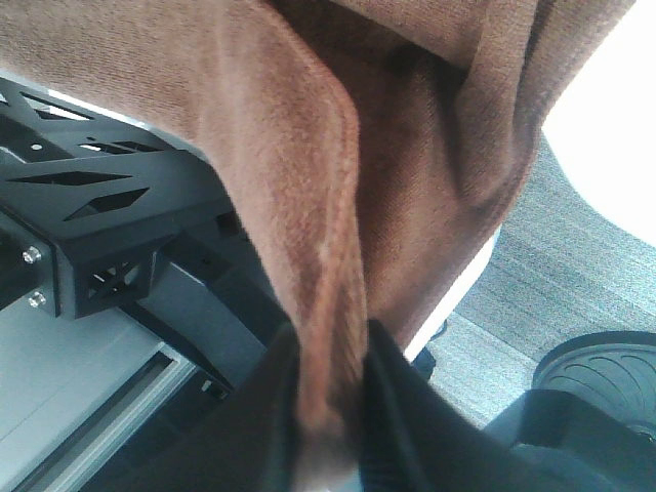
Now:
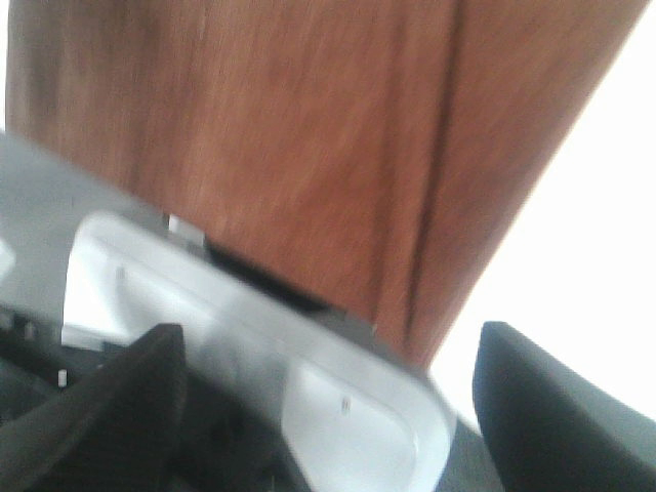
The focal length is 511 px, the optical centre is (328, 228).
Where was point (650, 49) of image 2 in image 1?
out of view
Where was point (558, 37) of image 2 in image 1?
out of view
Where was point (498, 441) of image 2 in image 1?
on the gripper
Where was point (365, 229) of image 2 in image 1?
out of view
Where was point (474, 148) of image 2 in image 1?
out of view
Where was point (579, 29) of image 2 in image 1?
out of view
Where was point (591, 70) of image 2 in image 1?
out of view
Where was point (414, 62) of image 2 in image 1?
out of view
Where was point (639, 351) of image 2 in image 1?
out of view
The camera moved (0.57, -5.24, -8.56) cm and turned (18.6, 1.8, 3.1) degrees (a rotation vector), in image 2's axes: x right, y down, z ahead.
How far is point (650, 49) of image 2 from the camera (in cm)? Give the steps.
Match in image 1: out of view, so can't triangulate
Depth ≈ 14.3 cm
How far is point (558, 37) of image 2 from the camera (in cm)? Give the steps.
Match in image 1: out of view, so can't triangulate
Depth ≈ 14.8 cm
